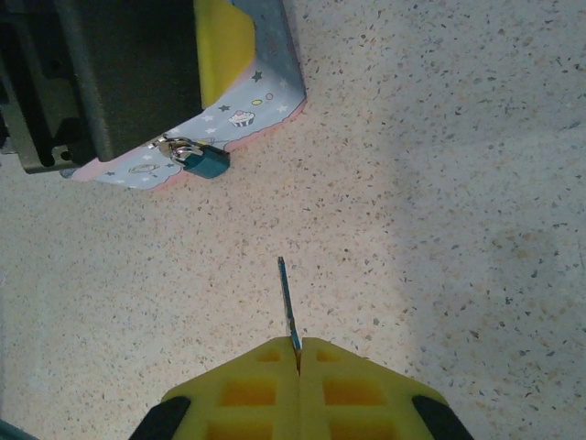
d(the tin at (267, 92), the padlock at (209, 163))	7.3 cm.
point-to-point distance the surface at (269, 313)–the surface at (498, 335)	13.4 cm.
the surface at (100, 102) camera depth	9.8 cm.
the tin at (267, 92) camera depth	21.2 cm.
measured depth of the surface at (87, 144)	11.1 cm.
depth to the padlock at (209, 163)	25.7 cm.
